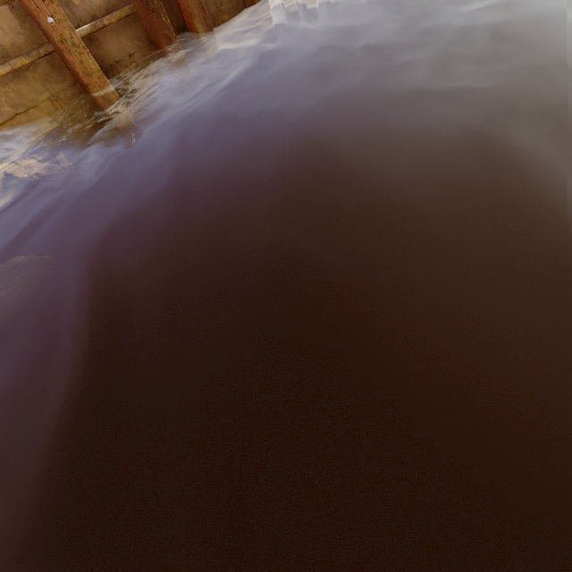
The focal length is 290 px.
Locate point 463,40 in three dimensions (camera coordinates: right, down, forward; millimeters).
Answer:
(2900, -4011, 4676)

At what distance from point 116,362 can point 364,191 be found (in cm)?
294

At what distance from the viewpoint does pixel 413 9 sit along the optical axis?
6395 millimetres

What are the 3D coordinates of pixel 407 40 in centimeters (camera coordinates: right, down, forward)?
(227, -459, 536)

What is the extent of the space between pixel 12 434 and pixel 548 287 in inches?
167

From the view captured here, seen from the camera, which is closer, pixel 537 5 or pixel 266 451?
pixel 266 451

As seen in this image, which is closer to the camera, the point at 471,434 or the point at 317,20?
the point at 471,434

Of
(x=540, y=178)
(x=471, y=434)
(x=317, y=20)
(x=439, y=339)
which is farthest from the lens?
(x=317, y=20)

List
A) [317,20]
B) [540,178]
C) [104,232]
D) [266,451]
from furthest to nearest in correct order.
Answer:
[317,20], [104,232], [540,178], [266,451]

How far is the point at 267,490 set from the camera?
5.48ft

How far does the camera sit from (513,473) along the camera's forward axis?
1431 mm

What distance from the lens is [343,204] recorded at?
3.03 meters

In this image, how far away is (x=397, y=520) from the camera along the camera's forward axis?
4.73ft

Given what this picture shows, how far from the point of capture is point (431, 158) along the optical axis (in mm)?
3086

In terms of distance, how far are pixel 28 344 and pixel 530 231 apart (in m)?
4.57

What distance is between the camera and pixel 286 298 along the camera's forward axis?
248 centimetres

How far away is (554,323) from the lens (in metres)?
1.79

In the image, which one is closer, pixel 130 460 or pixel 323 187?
pixel 130 460

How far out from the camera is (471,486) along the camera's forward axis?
1.44 m

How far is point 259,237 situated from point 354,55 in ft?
16.5

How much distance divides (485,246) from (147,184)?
470cm

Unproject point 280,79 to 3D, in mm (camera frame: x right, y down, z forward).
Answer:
(-121, -4299, 5969)

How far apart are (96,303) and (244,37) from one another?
760 cm
